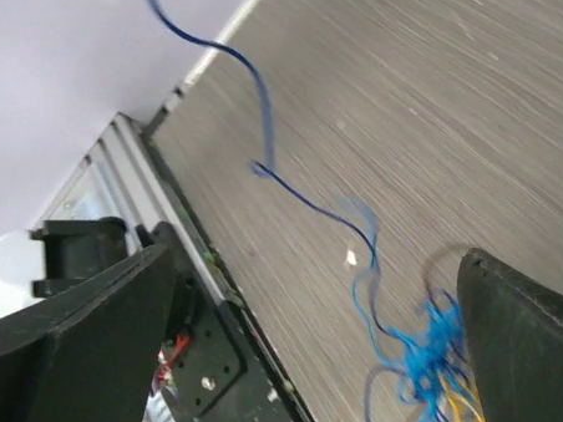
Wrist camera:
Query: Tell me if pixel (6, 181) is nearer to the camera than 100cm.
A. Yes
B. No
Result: A
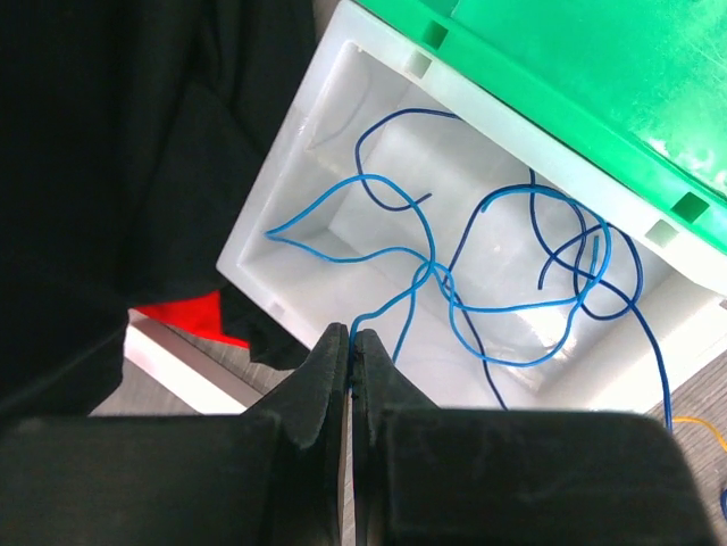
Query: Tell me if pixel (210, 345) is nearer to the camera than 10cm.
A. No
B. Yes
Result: A
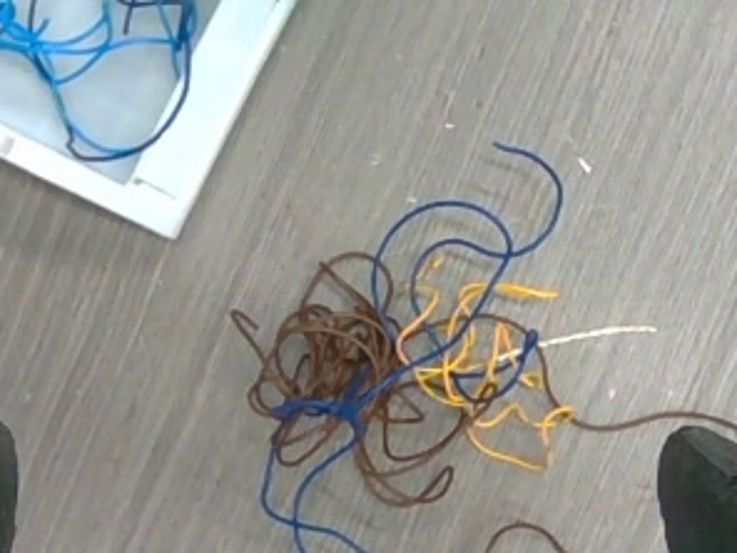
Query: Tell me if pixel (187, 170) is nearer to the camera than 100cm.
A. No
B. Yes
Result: B
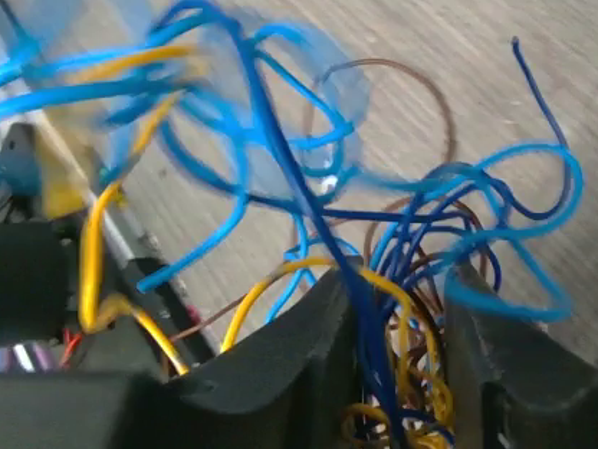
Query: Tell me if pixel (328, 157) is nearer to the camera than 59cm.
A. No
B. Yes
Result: B
